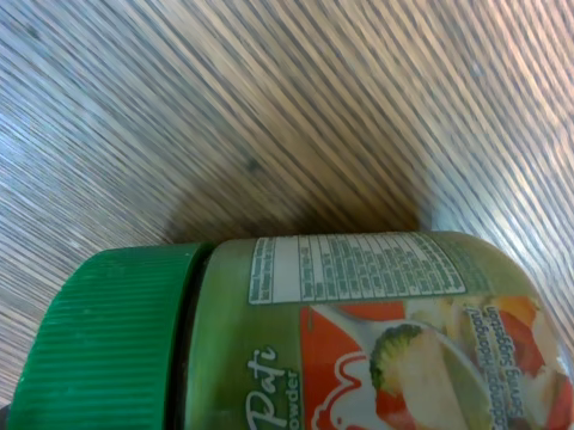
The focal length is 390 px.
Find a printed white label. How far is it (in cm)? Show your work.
Pixel: (325, 268)
Endpoints: (251, 271), (451, 263)
Apparent span = √((451 - 251)² + (271 - 263)²) = 200 px
Real span ≈ 3.8 cm
Distance from the camera = focal length × real span / apparent span = 390 × 3.8 / 200 = 7.4 cm
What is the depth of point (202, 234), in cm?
10.4
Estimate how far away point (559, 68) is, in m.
0.093
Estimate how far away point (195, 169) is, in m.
0.096
